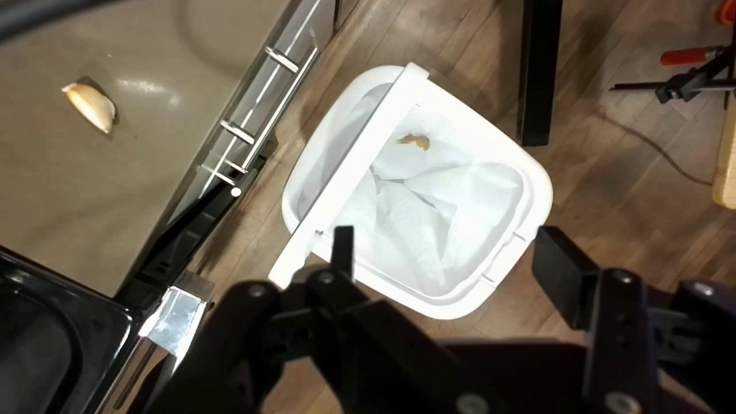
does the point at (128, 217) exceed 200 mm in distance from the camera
Yes
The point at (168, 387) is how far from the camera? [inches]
Approx. 3 in
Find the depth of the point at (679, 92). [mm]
Approx. 1081 mm
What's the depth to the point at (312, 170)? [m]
Approx. 0.61 m
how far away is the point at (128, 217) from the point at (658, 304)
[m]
Approx. 0.28 m
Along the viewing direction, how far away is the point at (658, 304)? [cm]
Approx. 12 cm
